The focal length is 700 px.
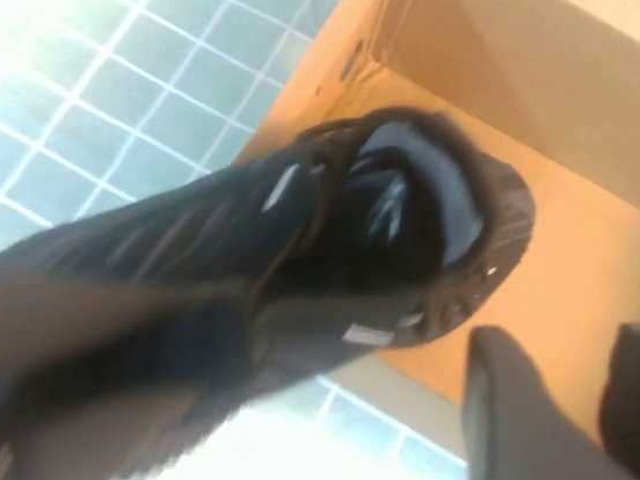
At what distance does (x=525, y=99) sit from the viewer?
44.0cm

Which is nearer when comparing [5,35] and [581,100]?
[581,100]

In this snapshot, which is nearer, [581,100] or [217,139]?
[581,100]

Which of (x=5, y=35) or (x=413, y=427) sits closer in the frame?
(x=413, y=427)

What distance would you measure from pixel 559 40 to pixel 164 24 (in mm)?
275

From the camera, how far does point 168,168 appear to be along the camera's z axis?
1.561 ft

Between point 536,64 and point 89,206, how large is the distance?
290 mm

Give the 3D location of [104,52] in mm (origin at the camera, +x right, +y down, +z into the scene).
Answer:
(-152, -132, 498)

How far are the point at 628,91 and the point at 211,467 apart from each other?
31.8cm

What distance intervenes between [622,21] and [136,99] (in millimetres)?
307

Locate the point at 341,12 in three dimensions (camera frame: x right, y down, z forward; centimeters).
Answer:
(1.1, -12.0, 37.4)

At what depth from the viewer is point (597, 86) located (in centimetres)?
39.7

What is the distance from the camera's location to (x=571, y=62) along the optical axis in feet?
1.290

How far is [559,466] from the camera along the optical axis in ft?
0.254

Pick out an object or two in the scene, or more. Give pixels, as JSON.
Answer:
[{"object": "shoe", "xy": [398, 215]}]

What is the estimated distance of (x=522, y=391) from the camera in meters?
0.094

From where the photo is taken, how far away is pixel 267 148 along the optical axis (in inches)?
13.18

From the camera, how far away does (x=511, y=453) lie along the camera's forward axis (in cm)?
8.0
